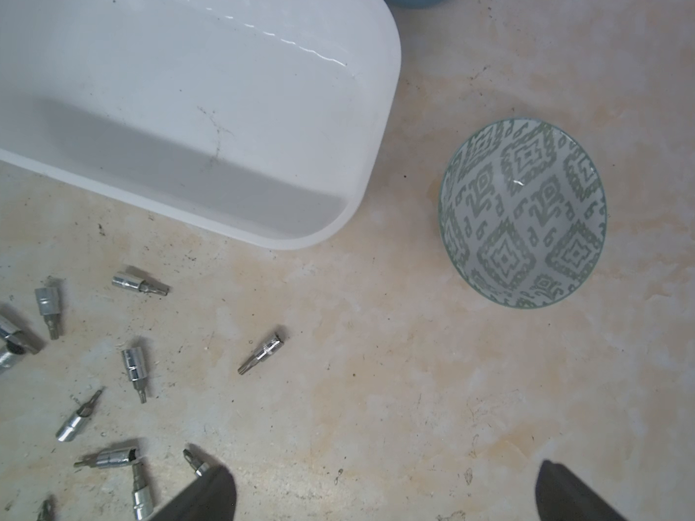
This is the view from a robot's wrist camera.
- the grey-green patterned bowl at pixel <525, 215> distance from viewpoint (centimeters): 24.9
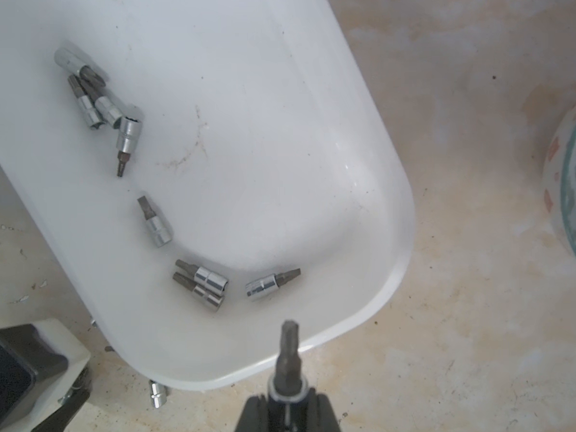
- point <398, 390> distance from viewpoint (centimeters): 22.3
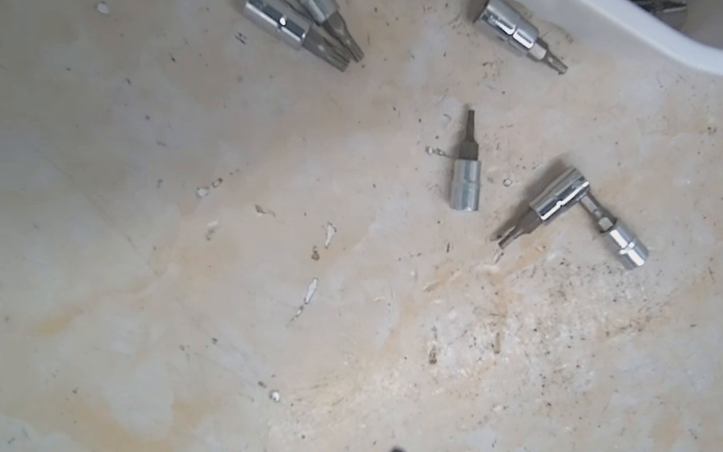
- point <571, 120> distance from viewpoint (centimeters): 19.8
